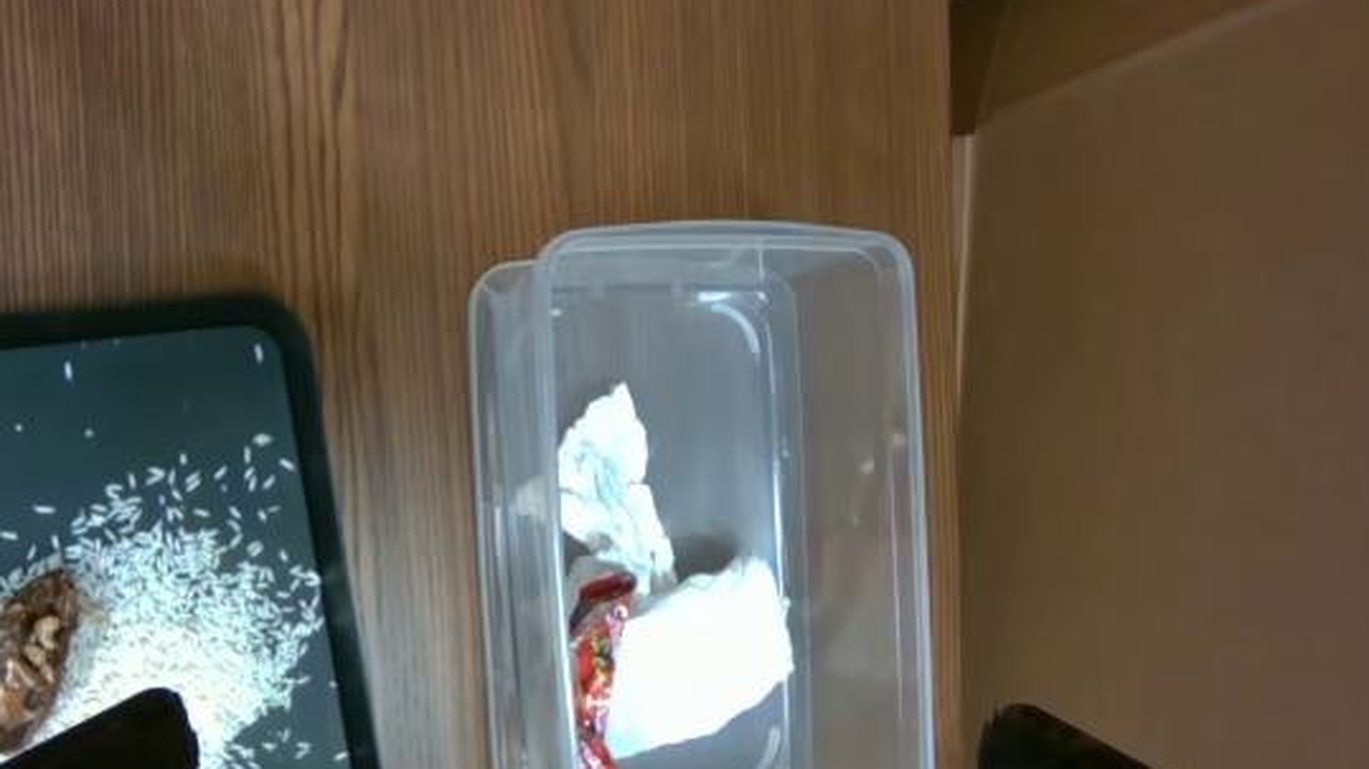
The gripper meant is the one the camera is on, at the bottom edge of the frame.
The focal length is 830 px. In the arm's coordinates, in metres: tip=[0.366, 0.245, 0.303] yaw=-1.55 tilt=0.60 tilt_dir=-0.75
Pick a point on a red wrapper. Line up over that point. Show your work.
Red wrapper: at (608, 595)
Going straight down, the gripper lands at: (298, 497)
Gap right in the image: about 0.129 m
Gap up in the image: about -0.045 m
Image right, in the arm's axes = (cos(yaw), sin(yaw)) = (cos(-1.55), sin(-1.55)) = (0.021, -1.000)
Image up, in the arm's axes = (-sin(yaw), cos(yaw)) = (1.000, 0.021)
Move = gap right * image right + gap up * image up = 0.129 * (0.021, -1.000) + (-0.045) * (1.000, 0.021) = (-0.042, -0.130) m
New position = tip + move = (0.366, 0.245) + (-0.042, -0.130) = (0.324, 0.115) m
Distance to move = sqrt((-0.042)^2 + (-0.130)^2) = 0.137 m
Lined up before the move (within 0.02 m)? 0.137 >= 0.02, so no
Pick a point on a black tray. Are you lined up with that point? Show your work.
Black tray: at (173, 381)
Going straight down, the gripper lands at: (298, 497)
Gap right in the image: about -0.051 m
Gap up in the image: about 0.051 m
Image right, in the arm's axes = (cos(yaw), sin(yaw)) = (cos(-1.55), sin(-1.55)) = (0.021, -1.000)
Image up, in the arm's axes = (-sin(yaw), cos(yaw)) = (1.000, 0.021)
Move = gap right * image right + gap up * image up = -0.051 * (0.021, -1.000) + 0.051 * (1.000, 0.021) = (0.050, 0.052) m
New position = tip + move = (0.366, 0.245) + (0.050, 0.052) = (0.416, 0.297) m
Distance to move = sqrt(0.050^2 + 0.052^2) = 0.072 m
Lined up (within 0.02 m)? 0.072 >= 0.02, so no
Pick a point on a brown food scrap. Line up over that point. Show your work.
Brown food scrap: at (34, 630)
Going straight down, the gripper lands at: (298, 497)
Gap right in the image: about -0.100 m
Gap up in the image: about -0.048 m
Image right, in the arm's axes = (cos(yaw), sin(yaw)) = (cos(-1.55), sin(-1.55)) = (0.021, -1.000)
Image up, in the arm's axes = (-sin(yaw), cos(yaw)) = (1.000, 0.021)
Move = gap right * image right + gap up * image up = -0.100 * (0.021, -1.000) + (-0.048) * (1.000, 0.021) = (-0.050, 0.099) m
New position = tip + move = (0.366, 0.245) + (-0.050, 0.099) = (0.316, 0.344) m
Distance to move = sqrt((-0.050)^2 + 0.099^2) = 0.111 m
Lined up before the move (within 0.02 m)? 0.111 >= 0.02, so no
